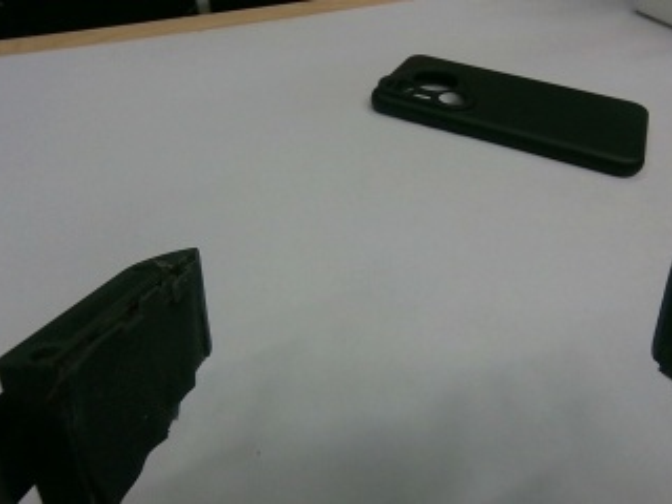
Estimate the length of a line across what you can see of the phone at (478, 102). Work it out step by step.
Real size ≈ 16.3 cm
Edge pixels: (382, 78), (645, 144)
Size in pixels = √((645 - 382)² + (144 - 78)²) = 271 px
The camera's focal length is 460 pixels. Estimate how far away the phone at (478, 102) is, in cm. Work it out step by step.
Distance from the camera = focal length × real size / size in pixels = 460 × 16.3 / 271 = 27.7 cm
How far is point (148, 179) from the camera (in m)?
0.23
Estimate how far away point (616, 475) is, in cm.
14.1
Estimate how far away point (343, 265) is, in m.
0.20
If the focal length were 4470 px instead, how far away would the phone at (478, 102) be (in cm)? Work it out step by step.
Distance from the camera = focal length × real size / size in pixels = 4470 × 16.3 / 271 = 268.9 cm
